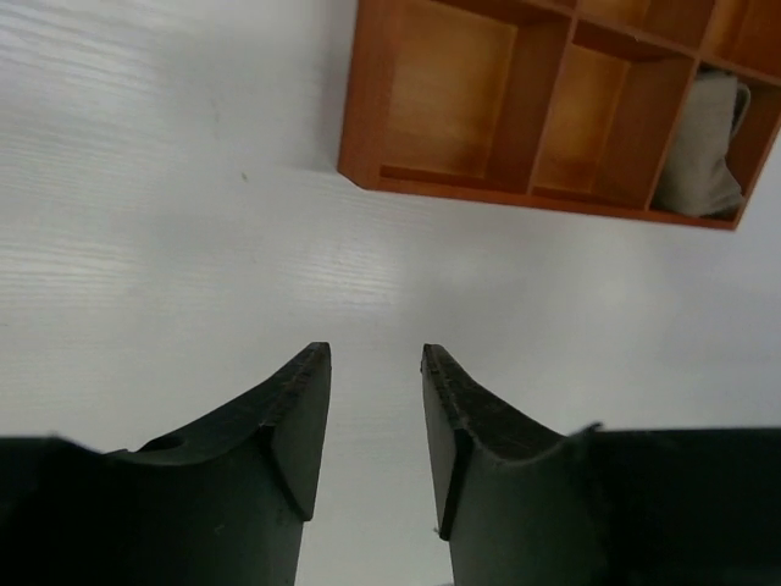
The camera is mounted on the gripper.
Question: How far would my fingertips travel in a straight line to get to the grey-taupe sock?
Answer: approx 24.5 centimetres

